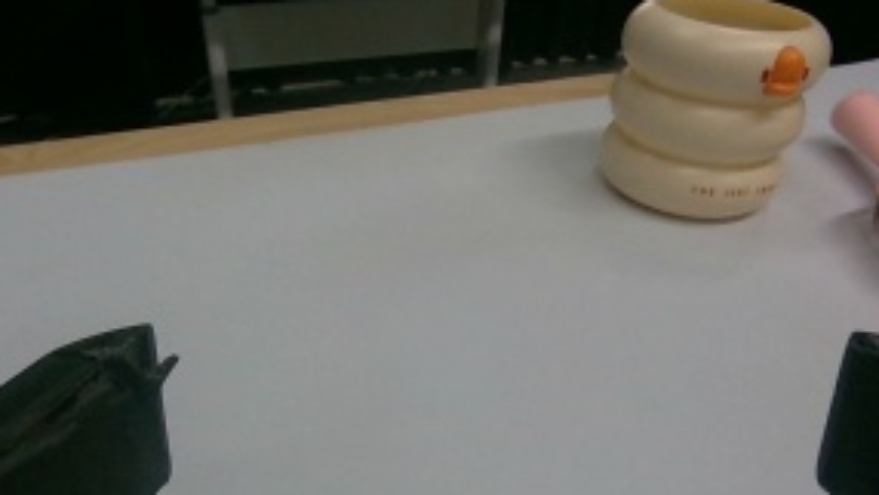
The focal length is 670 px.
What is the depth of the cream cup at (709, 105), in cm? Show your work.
Physical span ≈ 9.9 cm
Edges: (614, 85), (803, 125)
Apparent span = √((803 - 614)² + (125 - 85)²) = 193 px
Depth = focal length · physical span / apparent span = 670 · 9.9 / 193 = 34.4 cm
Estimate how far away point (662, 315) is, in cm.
30.0
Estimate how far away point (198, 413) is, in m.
0.241
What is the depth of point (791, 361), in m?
0.279
